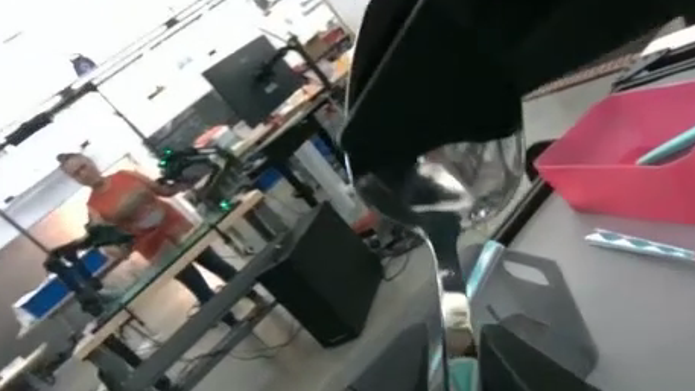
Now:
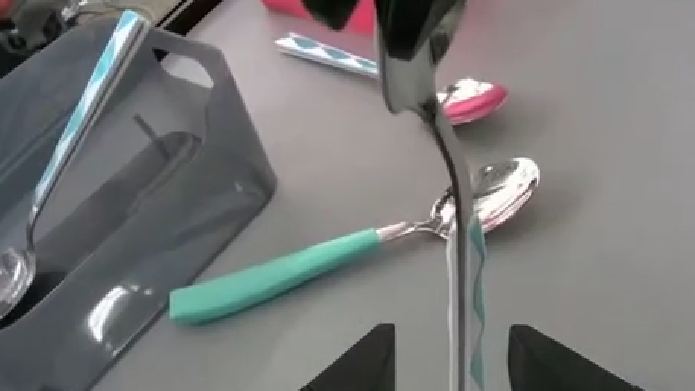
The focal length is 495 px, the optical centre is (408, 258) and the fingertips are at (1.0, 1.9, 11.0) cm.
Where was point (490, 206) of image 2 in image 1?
out of view
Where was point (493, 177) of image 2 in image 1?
out of view
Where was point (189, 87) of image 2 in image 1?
[526, 283]
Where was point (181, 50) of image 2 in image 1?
[522, 261]
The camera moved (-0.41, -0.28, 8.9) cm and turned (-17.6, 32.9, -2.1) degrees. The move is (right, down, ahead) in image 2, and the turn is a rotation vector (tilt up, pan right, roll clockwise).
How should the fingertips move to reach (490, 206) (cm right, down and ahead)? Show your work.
Match in image 1: out of view, so can't triangulate
Depth by eye ≈ 23.5 cm
Right of the camera = (x − centre x) × depth / focal length = (490 − 408) × 23.5 / 495 = 3.9 cm
Down from the camera = (y − centre y) × depth / focal length = (206 − 258) × 23.5 / 495 = -2.5 cm
From the fingertips = (right, down, depth) − fingertips = (3.9, -2.5, 23.5) − (1.0, 1.9, 11.0) = (2.9, -4.4, 12.5) cm
Between the fingers? no
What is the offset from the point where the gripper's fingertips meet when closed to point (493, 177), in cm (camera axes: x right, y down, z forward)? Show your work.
Match in image 1: out of view, so can't triangulate
Depth by eye ≈ 24.1 cm
Right of the camera = (x − centre x) × depth / focal length = (493 − 408) × 24.1 / 495 = 4.1 cm
Down from the camera = (y − centre y) × depth / focal length = (177 − 258) × 24.1 / 495 = -3.9 cm
From the fingertips = (right, down, depth) − fingertips = (4.1, -3.9, 24.1) − (1.0, 1.9, 11.0) = (3.1, -5.8, 13.1) cm
Between the fingers? no
